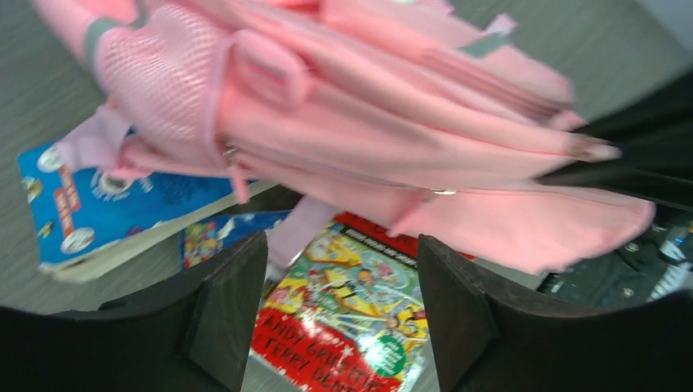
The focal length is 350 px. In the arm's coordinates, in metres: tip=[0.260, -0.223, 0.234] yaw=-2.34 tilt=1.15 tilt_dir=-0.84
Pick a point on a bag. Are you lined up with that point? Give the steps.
Bag: pixel (368, 122)
Spot straight below the gripper: (309, 269)
Offset right in the image ≈ 0.014 m
Offset up in the image ≈ 0.054 m
Image right, in the arm's axes = (cos(yaw), sin(yaw)) = (cos(-2.34), sin(-2.34)) = (-0.696, -0.718)
Image up, in the arm's axes = (-sin(yaw), cos(yaw)) = (0.718, -0.696)
Move = offset right × image right + offset up × image up = 0.014 × (-0.696, -0.718) + 0.054 × (0.718, -0.696) = (0.029, -0.048) m
Goal = tip + move = (0.260, -0.223) + (0.029, -0.048) = (0.289, -0.271) m
Length of the move = √(0.029² + (-0.048)²) = 0.056 m
Lined up (within 0.02 m)? 0.056 ≥ 0.02, so no
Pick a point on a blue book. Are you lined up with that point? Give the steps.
Blue book: pixel (106, 212)
Spot straight below the gripper: (309, 269)
Offset right in the image ≈ -0.174 m
Offset up in the image ≈ 0.046 m
Image right, in the arm's axes = (cos(yaw), sin(yaw)) = (cos(-2.34), sin(-2.34)) = (-0.696, -0.718)
Image up, in the arm's axes = (-sin(yaw), cos(yaw)) = (0.718, -0.696)
Move = offset right × image right + offset up × image up = -0.174 × (-0.696, -0.718) + 0.046 × (0.718, -0.696) = (0.154, 0.093) m
Goal = tip + move = (0.260, -0.223) + (0.154, 0.093) = (0.414, -0.130) m
Length of the move = √(0.154² + 0.093²) = 0.180 m
Lined up (within 0.02 m)? 0.180 ≥ 0.02, so no
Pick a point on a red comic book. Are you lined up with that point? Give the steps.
Red comic book: pixel (351, 327)
Spot straight below the gripper: (309, 269)
Offset right in the image ≈ 0.037 m
Offset up in the image ≈ -0.048 m
Image right, in the arm's axes = (cos(yaw), sin(yaw)) = (cos(-2.34), sin(-2.34)) = (-0.696, -0.718)
Image up, in the arm's axes = (-sin(yaw), cos(yaw)) = (0.718, -0.696)
Move = offset right × image right + offset up × image up = 0.037 × (-0.696, -0.718) + (-0.048) × (0.718, -0.696) = (-0.060, 0.007) m
Goal = tip + move = (0.260, -0.223) + (-0.060, 0.007) = (0.200, -0.216) m
Length of the move = √((-0.060)² + 0.007²) = 0.060 m
Lined up (within 0.02 m)? 0.060 ≥ 0.02, so no
